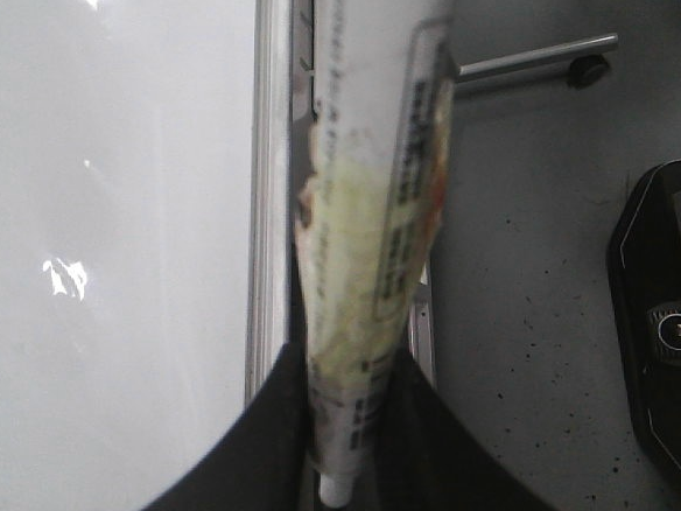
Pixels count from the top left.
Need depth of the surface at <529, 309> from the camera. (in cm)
109.2 centimeters.
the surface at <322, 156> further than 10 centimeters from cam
No.
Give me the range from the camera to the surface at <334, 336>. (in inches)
3.6 inches.
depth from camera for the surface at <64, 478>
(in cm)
21.3 centimeters.
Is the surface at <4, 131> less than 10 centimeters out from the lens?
No.
